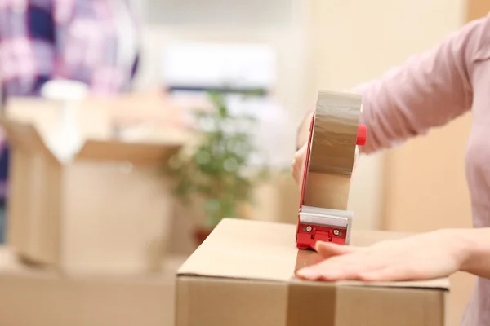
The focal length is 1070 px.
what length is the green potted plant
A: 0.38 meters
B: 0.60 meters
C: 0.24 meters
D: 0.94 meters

A

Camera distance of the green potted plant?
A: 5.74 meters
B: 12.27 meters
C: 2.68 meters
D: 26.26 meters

C

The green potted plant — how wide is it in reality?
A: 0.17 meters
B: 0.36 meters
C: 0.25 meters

C

